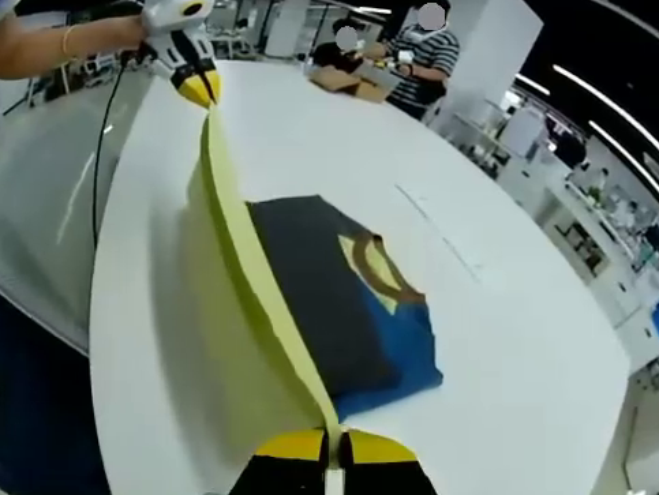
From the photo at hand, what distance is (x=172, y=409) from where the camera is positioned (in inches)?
7.52

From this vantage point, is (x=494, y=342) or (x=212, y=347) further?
(x=494, y=342)

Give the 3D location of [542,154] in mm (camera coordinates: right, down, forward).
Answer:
(1712, -844, 1818)

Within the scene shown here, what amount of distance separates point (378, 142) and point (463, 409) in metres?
0.73

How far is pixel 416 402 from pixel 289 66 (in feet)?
6.33

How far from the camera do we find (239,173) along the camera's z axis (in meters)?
0.48

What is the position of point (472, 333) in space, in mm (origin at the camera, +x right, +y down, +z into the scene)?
(207, 117, 366)

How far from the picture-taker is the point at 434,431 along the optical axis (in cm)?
24.0

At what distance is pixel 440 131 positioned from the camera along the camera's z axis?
2.68 m

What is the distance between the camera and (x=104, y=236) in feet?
1.01

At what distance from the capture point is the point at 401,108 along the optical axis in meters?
1.57

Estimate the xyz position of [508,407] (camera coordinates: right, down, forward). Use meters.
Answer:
(0.239, 0.200, 0.284)

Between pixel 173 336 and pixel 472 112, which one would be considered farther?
pixel 472 112

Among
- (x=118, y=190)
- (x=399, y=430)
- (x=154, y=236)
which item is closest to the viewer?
(x=399, y=430)

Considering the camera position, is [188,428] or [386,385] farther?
[386,385]

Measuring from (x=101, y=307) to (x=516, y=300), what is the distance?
644 mm

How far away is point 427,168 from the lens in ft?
2.56

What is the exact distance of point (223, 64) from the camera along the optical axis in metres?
1.31

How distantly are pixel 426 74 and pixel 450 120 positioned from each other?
4.829 feet

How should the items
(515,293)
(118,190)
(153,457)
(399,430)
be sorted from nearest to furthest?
(153,457)
(399,430)
(118,190)
(515,293)

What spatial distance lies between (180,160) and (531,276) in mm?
779

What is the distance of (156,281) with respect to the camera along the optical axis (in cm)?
27.9

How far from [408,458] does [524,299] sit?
0.54m
